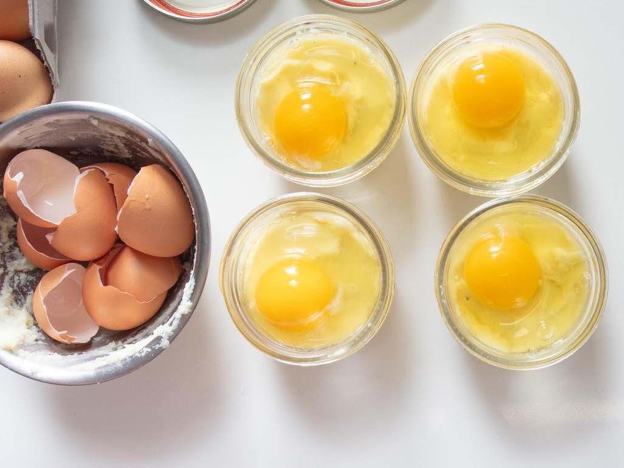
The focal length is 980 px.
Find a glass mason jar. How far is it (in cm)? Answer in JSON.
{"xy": [245, 252], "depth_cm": 51.2}
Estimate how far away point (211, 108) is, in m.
0.53
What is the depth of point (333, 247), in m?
0.50
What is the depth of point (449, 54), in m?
0.51
